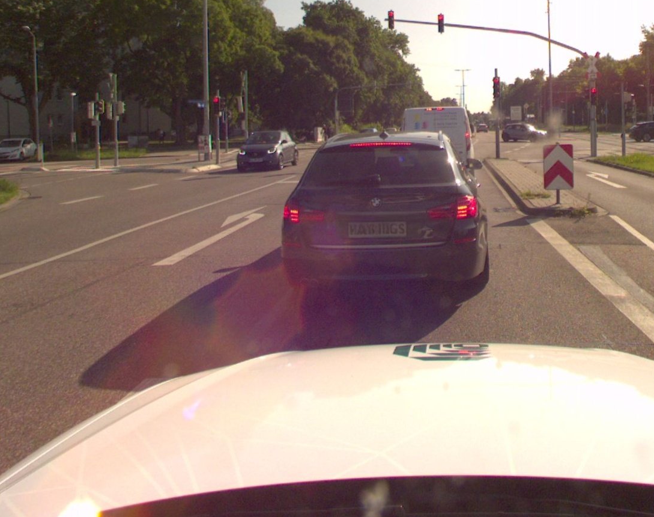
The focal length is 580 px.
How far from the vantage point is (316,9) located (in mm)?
64226

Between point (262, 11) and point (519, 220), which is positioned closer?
point (519, 220)

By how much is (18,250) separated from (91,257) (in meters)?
1.43

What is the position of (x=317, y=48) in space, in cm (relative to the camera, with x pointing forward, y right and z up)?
(5599, -94, 2034)

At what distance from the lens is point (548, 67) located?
4965cm

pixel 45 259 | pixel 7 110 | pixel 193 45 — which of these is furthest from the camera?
pixel 7 110

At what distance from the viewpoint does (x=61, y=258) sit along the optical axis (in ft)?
27.4

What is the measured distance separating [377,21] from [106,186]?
53533 millimetres

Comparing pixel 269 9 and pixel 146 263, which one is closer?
pixel 146 263

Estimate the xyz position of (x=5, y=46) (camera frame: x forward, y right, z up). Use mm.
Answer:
(52103, -26668, 17859)

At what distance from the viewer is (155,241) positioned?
8.94m

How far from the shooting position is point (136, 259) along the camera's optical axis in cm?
773

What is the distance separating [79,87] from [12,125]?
10.8 metres

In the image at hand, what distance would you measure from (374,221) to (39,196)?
1519 cm

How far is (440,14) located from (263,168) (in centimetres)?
1029

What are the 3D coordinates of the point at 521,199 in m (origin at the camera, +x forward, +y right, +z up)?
(9.99, 3.47, 0.98)

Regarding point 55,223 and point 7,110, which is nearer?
point 55,223

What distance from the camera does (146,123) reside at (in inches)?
2968

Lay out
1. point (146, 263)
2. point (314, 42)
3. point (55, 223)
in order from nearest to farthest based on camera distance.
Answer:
point (146, 263)
point (55, 223)
point (314, 42)

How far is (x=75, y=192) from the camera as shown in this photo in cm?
1810

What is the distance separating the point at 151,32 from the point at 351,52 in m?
19.8

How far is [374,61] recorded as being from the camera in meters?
62.9

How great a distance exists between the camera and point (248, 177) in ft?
65.8
